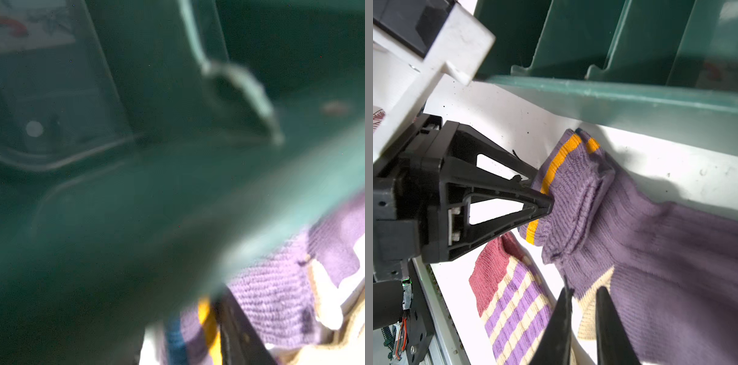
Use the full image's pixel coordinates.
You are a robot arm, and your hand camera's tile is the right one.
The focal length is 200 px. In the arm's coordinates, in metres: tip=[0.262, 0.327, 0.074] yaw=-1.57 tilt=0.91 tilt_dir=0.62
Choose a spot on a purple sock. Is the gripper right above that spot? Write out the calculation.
Purple sock: at (686, 253)
Going straight down, the gripper lands at: (610, 283)
Gap right in the picture ≈ 0.039 m
Gap up in the picture ≈ 0.016 m
Picture right, in the arm's axes = (cos(yaw), sin(yaw)) = (cos(-1.57), sin(-1.57)) = (0.001, -1.000)
Picture up, in the arm's axes = (-sin(yaw), cos(yaw)) = (1.000, 0.001)
Move = gap right × picture right + gap up × picture up = 0.039 × (0.001, -1.000) + 0.016 × (1.000, 0.001) = (0.016, -0.039) m
New position = tip + move = (0.262, 0.327) + (0.016, -0.039) = (0.278, 0.288) m
Length of the move = √(0.016² + (-0.039)²) = 0.042 m
Lined up (within 0.02 m)? 0.042 ≥ 0.02, so no
